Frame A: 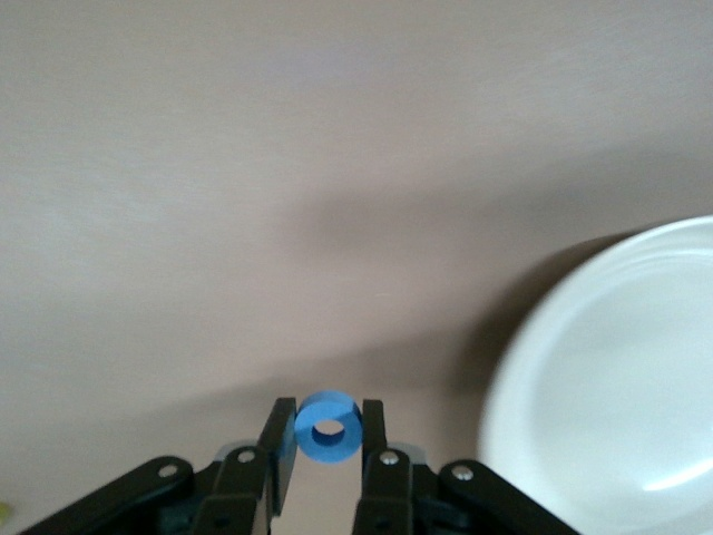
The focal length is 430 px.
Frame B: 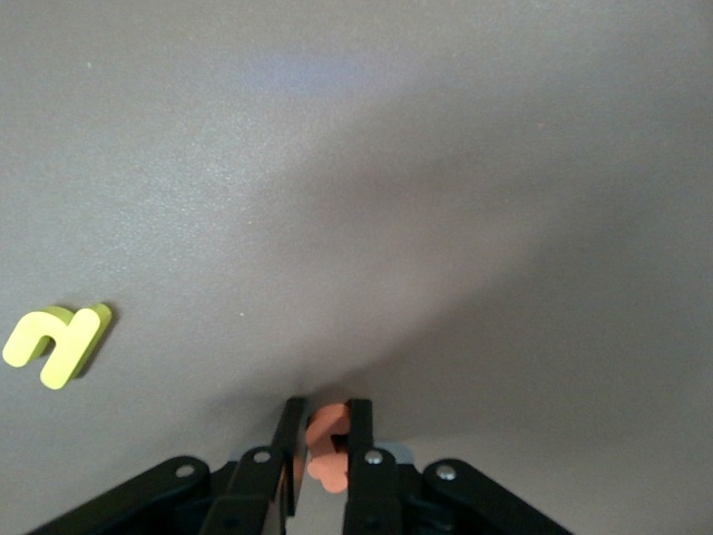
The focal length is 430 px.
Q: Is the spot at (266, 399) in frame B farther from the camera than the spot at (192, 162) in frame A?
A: No.
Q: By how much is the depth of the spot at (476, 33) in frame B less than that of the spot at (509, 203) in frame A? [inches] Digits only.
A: 2.6
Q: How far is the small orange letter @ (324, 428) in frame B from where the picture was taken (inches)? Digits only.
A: 6.0
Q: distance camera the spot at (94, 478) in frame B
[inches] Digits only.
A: 6.5
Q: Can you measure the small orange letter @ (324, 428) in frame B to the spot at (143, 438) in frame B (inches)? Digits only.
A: 2.7
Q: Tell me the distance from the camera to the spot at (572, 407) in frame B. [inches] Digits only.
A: 6.1
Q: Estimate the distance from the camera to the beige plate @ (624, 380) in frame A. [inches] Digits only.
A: 8.3
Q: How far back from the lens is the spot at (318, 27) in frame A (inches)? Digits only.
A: 7.3
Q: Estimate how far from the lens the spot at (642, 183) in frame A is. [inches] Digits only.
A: 7.9
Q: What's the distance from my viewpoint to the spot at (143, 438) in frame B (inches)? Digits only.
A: 6.3
